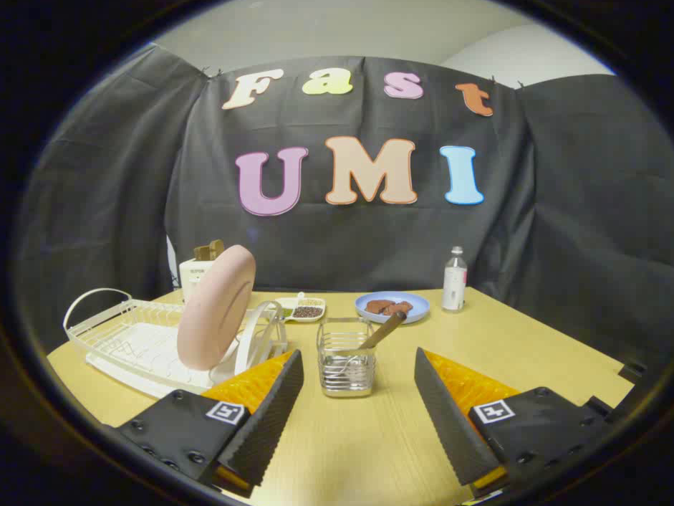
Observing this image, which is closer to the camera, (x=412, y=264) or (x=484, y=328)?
(x=484, y=328)

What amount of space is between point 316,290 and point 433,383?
832mm

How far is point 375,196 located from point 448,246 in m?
0.383

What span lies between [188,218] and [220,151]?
0.332m

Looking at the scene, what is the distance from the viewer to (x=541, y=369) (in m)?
0.225

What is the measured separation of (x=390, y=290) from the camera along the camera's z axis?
913mm

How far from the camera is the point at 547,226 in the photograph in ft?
2.511

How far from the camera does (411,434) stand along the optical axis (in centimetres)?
16.9

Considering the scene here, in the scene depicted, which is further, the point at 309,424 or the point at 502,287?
the point at 502,287

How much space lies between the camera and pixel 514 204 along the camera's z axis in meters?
0.866

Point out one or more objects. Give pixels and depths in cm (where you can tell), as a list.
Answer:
- plate (216, 318): 20.6 cm
- dish rack (117, 333)
- basket (347, 365): 26.5 cm
- spoon (381, 333): 24.0 cm

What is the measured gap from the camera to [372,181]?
34.22 inches

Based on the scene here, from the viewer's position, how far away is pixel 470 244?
0.873 m

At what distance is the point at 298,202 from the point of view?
2.842 ft

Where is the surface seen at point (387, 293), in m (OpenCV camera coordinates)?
(0.157, 0.146, 0.716)

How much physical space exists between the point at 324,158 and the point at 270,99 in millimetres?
456

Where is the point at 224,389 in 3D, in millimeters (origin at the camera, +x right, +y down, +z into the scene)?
(-57, 73, 84)

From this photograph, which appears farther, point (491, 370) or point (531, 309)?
point (531, 309)
